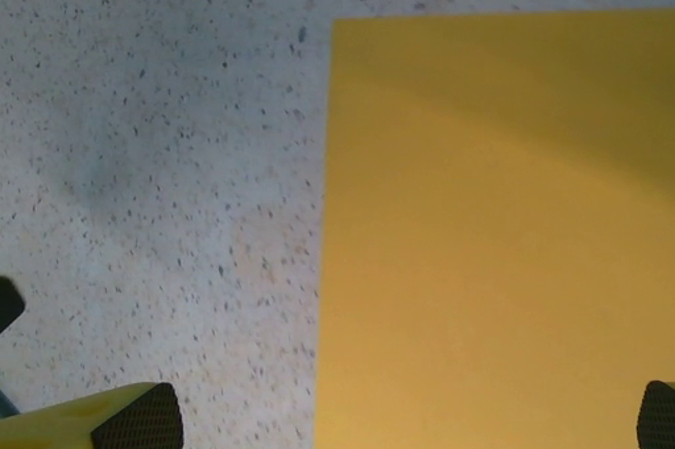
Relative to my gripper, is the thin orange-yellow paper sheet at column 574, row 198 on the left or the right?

right

